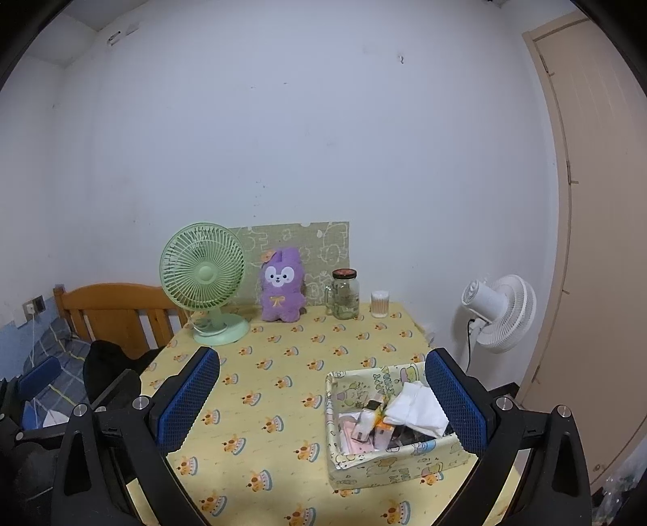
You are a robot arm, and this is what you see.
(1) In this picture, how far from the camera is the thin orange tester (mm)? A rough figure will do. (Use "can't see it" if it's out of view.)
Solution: can't see it
(2) If I'm looking through this camera, how far away is the spot at pixel (264, 372) (mm)? A rough figure will do.
Solution: Approximately 502 mm.
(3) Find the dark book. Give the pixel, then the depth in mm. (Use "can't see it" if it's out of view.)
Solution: can't see it
(4) Locate a yellow fabric basket with one point. (Use "can't see it" if it's out of view.)
Solution: (388, 461)
